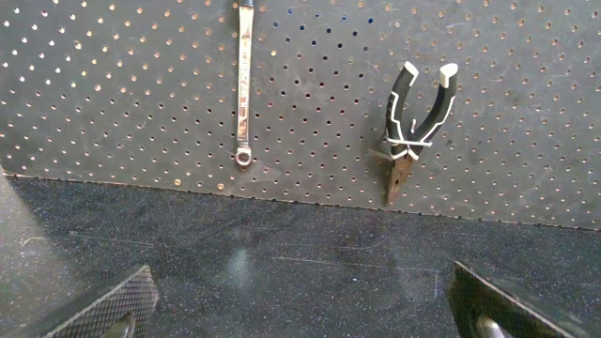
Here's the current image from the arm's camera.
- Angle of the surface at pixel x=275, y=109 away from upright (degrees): 5°
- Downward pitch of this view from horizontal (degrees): 30°
